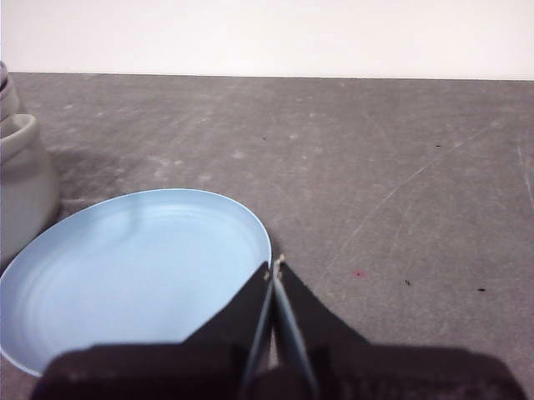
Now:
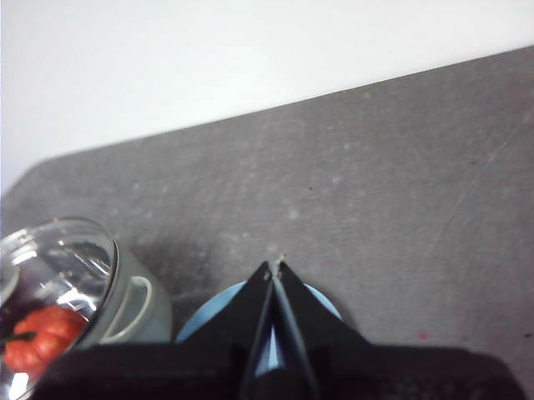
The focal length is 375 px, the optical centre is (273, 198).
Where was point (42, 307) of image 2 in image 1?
out of view
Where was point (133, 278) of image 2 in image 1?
[15, 114]
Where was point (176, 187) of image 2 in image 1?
[114, 114]
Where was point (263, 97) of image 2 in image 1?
[237, 63]
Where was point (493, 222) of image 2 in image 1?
[452, 191]
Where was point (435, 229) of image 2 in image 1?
[391, 188]
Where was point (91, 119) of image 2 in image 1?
[43, 38]
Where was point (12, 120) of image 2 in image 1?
out of view
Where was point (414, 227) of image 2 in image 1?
[368, 183]
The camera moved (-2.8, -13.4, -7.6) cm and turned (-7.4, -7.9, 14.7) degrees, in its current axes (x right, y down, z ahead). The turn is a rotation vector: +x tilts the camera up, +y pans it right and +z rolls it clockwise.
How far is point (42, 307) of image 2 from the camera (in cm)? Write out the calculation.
Match in image 1: out of view, so can't triangulate
Depth by eye ≈ 46.3 cm
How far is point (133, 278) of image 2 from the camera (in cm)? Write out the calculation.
Match in image 1: (15, 114)
Lens distortion: small
With the camera's turn undone = (15, 114) rotated by (7.4, 7.9, -14.7) degrees = (62, 130)
Disparity in y = 130 − 278 = -148 px
Pixels from centre = 130 − 198 = -68 px
Depth = (focal length × move down − pixels from centre × move ahead) ÷ disparity = (375 × (-13.4) − (-68) × (-7.6)) ÷ (-148) = (-5025 − 516.8) ÷ (-148) = -5541.8 ÷ (-148) = 37.4 cm
